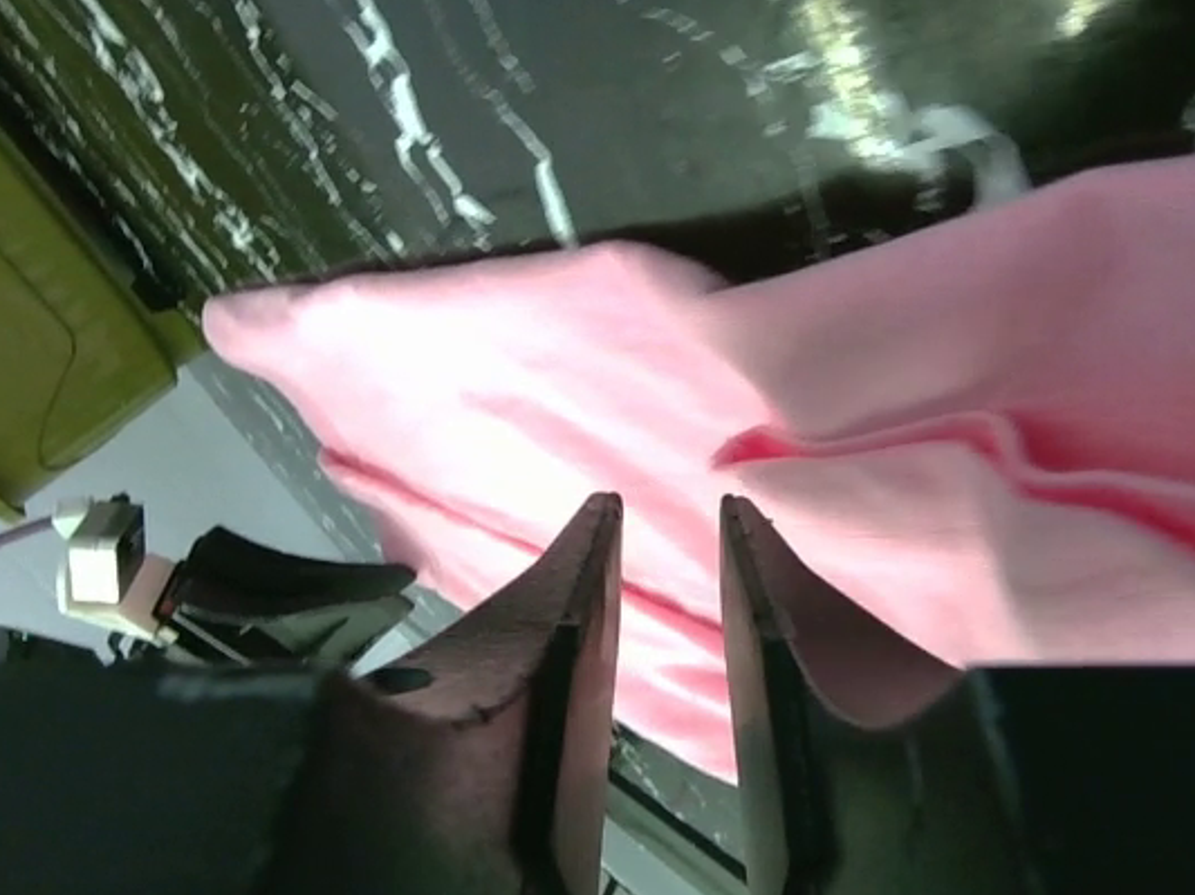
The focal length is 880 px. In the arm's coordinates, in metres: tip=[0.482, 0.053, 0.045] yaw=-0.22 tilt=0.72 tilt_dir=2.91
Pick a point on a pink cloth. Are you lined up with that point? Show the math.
Pink cloth: pixel (1070, 425)
Going straight down, the gripper lands at: (765, 411)
Gap right in the picture ≈ 0.046 m
Gap up in the picture ≈ 0.035 m
Picture right, in the arm's axes = (cos(yaw), sin(yaw)) = (cos(-0.22), sin(-0.22)) = (0.976, -0.218)
Picture up, in the arm's axes = (-sin(yaw), cos(yaw)) = (0.218, 0.976)
Move = gap right × picture right + gap up × picture up = 0.046 × (0.976, -0.218) + 0.035 × (0.218, 0.976) = (0.053, 0.024) m
Target = tip + move = (0.482, 0.053) + (0.053, 0.024) = (0.535, 0.077) m
Distance to move = √(0.053² + 0.024²) = 0.058 m
Lined up (within 0.02 m)? 0.058 ≥ 0.02, so no
